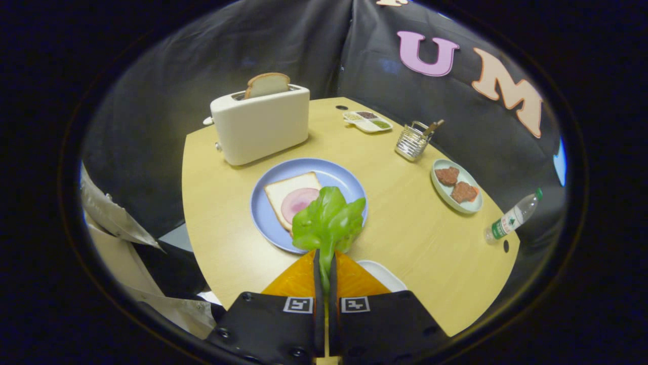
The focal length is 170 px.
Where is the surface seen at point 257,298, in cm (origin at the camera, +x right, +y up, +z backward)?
(-3.7, -6.5, -6.2)

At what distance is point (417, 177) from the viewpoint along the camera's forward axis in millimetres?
398

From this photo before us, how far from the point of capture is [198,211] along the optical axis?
255mm

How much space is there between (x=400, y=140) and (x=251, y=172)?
1.332 ft

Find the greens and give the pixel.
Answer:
[328, 222]

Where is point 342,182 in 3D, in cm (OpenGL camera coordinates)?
(2.9, 1.5, -33.0)

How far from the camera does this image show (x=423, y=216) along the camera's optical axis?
0.319 metres

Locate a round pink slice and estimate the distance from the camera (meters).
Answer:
(297, 200), 0.276 meters

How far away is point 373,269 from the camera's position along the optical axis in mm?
229

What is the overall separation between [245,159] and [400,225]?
36.3cm

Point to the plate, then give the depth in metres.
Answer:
(340, 175), 0.332 metres

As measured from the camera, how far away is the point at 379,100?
690 millimetres

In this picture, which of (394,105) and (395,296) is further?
(394,105)

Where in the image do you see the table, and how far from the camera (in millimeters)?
[405, 228], 296 millimeters

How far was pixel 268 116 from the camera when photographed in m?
0.286

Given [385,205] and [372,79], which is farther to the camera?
[372,79]

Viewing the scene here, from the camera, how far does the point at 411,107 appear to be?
0.594 meters

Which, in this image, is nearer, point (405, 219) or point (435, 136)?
point (405, 219)

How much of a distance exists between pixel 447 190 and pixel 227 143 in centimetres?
55.1

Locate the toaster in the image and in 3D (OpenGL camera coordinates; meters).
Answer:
(260, 124), at (-0.135, 0.148, -0.288)

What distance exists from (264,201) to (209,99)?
63.3cm

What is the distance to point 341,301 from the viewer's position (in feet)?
0.213
